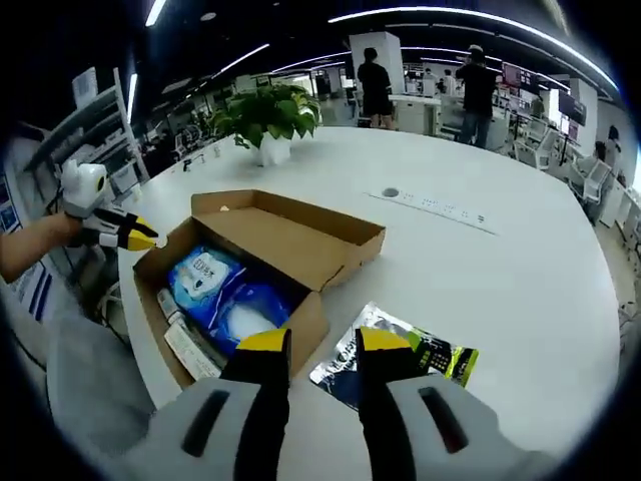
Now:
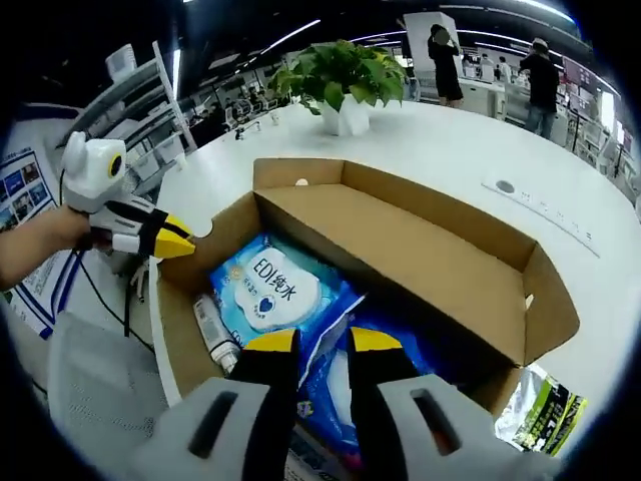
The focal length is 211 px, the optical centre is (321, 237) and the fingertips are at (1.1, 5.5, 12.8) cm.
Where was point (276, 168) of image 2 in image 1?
[206, 200]
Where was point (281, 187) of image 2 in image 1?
[210, 213]
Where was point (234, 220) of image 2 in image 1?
[181, 237]
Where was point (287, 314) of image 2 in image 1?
[210, 285]
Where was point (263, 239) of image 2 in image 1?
[200, 248]
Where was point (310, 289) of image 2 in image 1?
[222, 270]
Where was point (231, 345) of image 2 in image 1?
[179, 313]
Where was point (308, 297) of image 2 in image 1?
[221, 275]
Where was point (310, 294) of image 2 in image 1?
[222, 273]
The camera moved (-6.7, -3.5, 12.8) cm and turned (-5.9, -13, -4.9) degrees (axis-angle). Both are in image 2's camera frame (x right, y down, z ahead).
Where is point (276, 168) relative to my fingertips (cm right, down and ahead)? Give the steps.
Match in image 1: (206, 200)
Lens distortion: too large to triangulate
Depth by eye ≈ 25.4 cm
Right of the camera ≈ -5.6 cm
Down from the camera ≈ -8.6 cm
Offset = (right, down, depth) - fingertips = (-5.6, -8.6, 25.4) - (1.1, 5.5, 12.8) = (-6.7, -14.1, 12.6) cm
Between the fingers? no
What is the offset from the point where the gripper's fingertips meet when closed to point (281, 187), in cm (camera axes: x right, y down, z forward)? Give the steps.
Match in image 1: (210, 213)
Lens distortion: too large to triangulate
Depth by eye ≈ 26.4 cm
Right of the camera = (x - centre x) × depth / focal length = (281 - 321) × 26.4 / 211 = -5.0 cm
Down from the camera = (y - centre y) × depth / focal length = (187 - 237) × 26.4 / 211 = -6.3 cm
Offset = (right, down, depth) - fingertips = (-5.0, -6.3, 26.4) - (1.1, 5.5, 12.8) = (-6.1, -11.8, 13.6) cm
Between the fingers? no
